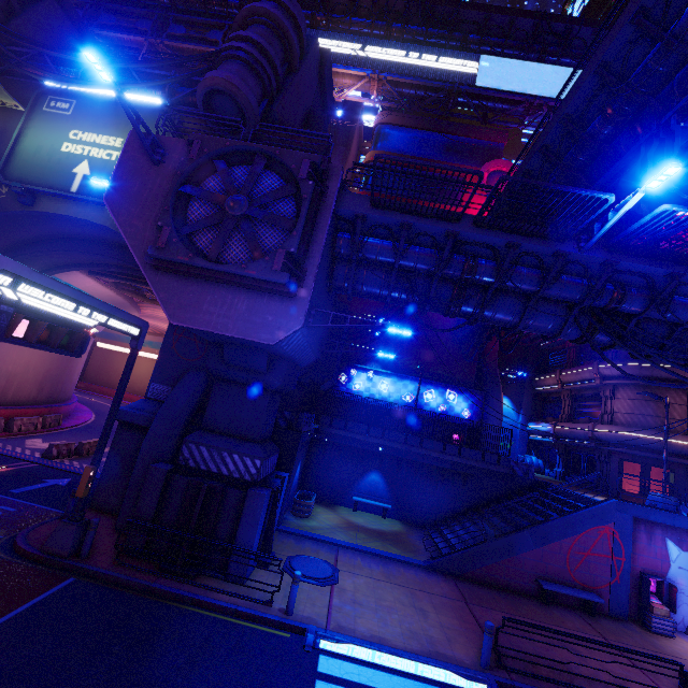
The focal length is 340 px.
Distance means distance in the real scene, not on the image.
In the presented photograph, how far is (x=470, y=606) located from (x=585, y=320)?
441 inches

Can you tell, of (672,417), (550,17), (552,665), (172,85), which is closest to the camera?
(552,665)

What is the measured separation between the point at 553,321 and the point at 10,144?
84.4 feet

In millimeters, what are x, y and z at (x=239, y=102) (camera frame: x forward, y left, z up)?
(14312, 4361, 10041)

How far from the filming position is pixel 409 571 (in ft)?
47.2

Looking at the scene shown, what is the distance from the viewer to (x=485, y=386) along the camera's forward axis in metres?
29.6

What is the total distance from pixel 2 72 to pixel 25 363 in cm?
1750

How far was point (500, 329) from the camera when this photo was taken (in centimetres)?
2264

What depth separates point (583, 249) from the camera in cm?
1063

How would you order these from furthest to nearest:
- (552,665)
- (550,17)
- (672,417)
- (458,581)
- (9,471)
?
(550,17) > (672,417) > (9,471) > (458,581) > (552,665)

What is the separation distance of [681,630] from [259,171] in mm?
24433

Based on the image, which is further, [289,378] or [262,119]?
[262,119]

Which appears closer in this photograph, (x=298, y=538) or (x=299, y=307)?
(x=299, y=307)

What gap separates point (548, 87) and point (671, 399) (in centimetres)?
3112

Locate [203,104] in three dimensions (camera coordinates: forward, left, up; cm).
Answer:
(1484, 605, 1032)

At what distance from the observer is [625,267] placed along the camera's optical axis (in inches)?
430

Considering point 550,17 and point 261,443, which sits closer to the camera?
point 261,443

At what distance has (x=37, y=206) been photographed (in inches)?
661

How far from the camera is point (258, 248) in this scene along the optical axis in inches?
386

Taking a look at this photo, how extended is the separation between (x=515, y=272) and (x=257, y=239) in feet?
28.2

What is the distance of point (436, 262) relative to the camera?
1145 centimetres

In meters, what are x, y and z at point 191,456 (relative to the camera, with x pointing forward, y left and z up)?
(11.96, 5.29, -3.91)

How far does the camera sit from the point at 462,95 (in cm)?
3450
